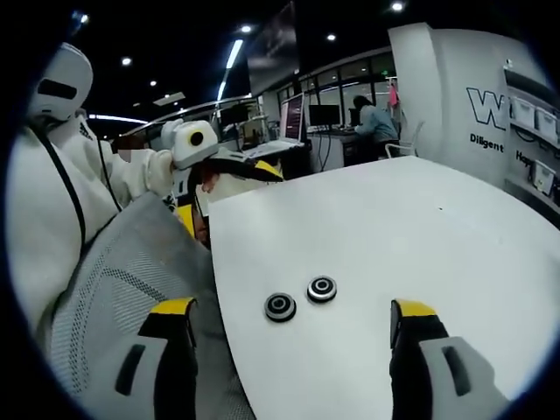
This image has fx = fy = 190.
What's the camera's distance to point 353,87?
about 324.9 cm
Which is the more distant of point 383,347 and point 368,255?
point 368,255
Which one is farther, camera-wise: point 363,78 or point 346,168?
point 363,78
